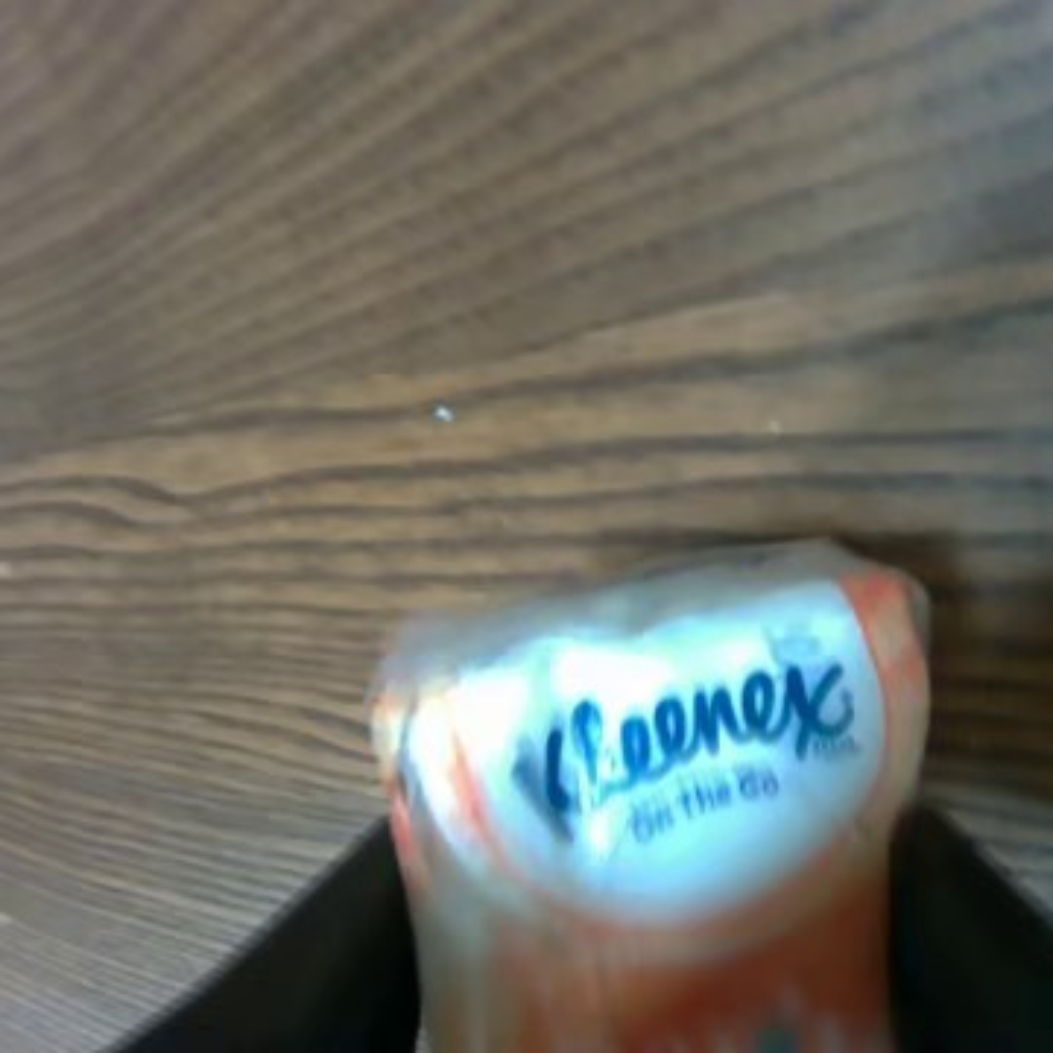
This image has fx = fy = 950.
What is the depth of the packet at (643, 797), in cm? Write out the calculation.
Actual size ≈ 4.6 cm
Opposite edges: (390, 797), (908, 797)
Size in pixels = 908 - 390 = 518 px
Distance from the camera = focal length * actual size / size in pixels = 950 * 4.6 / 518 = 8.4 cm
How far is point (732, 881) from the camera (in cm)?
7.8
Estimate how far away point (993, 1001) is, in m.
0.067
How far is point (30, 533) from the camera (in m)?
0.213
